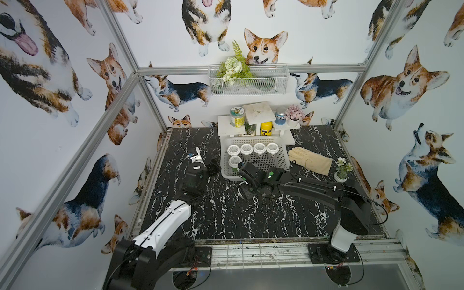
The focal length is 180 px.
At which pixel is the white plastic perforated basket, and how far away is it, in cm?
(282, 160), 98.7 cm
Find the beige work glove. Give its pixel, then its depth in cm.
(305, 157), 107.7 cm
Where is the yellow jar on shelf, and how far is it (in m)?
(266, 128), 1.099 m
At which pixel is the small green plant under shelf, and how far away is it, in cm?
(249, 129), 112.4 cm
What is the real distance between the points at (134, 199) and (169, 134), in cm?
47.4
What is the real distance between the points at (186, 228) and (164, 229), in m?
0.384
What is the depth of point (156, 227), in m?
0.478
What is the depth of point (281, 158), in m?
1.004
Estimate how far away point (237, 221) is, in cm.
85.2
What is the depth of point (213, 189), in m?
0.955
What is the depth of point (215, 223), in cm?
84.5
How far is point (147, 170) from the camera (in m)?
1.055
